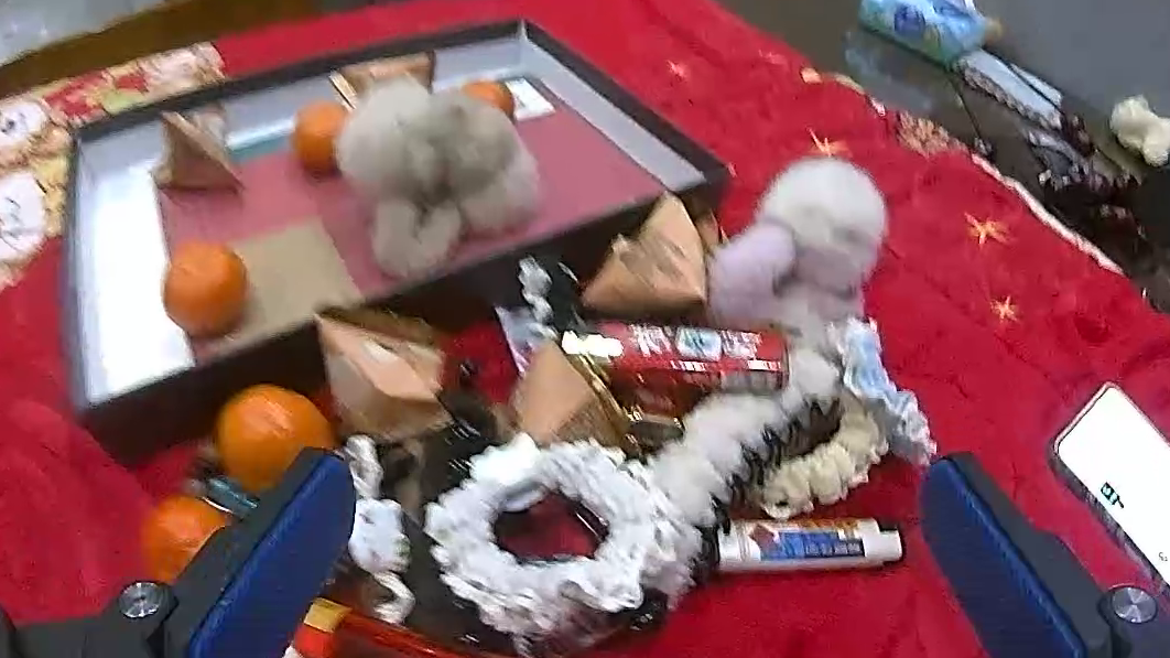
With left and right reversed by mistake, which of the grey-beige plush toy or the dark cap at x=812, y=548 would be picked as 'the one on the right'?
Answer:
the grey-beige plush toy
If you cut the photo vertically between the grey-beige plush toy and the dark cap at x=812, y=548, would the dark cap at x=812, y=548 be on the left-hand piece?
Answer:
no
